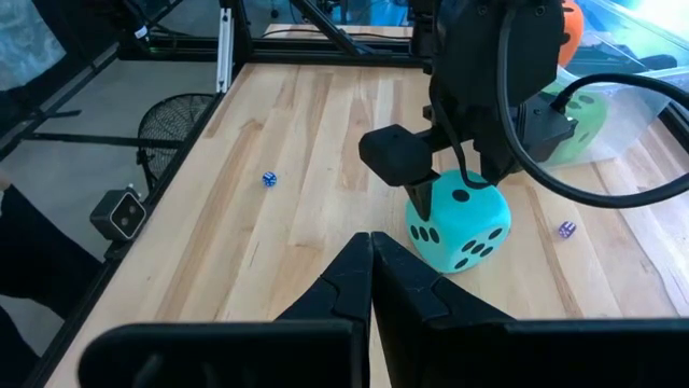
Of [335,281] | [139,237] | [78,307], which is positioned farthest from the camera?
[139,237]

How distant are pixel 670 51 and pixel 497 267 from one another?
1.138ft

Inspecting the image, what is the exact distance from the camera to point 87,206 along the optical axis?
155.4 centimetres

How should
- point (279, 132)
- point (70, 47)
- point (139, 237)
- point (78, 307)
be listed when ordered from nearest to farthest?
point (78, 307)
point (139, 237)
point (279, 132)
point (70, 47)

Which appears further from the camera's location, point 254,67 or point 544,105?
point 254,67

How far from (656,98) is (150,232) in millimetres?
623

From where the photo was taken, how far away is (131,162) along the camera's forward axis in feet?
5.75

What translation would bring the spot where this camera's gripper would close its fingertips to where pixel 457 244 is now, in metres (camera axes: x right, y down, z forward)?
(0.095, 0.031, 0.216)

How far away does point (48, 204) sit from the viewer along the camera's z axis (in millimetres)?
1573

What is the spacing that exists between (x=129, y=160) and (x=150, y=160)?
18.69 inches

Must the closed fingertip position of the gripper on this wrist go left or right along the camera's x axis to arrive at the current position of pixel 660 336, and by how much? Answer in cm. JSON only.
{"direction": "right", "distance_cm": 2.2}

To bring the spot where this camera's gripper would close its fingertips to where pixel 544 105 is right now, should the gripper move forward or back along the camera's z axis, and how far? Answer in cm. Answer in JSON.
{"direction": "forward", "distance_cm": 14.8}

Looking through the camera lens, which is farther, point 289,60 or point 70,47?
point 70,47

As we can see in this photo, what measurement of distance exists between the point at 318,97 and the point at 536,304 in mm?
455

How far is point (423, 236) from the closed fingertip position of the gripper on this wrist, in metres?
0.27

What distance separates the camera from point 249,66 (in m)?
0.70

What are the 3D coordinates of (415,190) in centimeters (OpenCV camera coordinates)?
(6.4, -0.1, 31.3)

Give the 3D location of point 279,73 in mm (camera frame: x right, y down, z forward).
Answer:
(-122, -226, 679)

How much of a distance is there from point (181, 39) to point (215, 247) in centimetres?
54.3

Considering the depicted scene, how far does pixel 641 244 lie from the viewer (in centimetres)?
39.6

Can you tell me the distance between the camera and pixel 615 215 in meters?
0.42

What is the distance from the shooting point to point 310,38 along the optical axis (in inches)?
29.14

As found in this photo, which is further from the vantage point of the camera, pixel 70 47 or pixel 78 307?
pixel 70 47

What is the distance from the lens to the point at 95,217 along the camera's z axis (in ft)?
1.26

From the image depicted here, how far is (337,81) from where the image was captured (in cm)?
65.5

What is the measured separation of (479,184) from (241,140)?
0.36 m

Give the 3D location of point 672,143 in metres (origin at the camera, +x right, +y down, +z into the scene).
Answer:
(0.481, -0.068, 0.507)
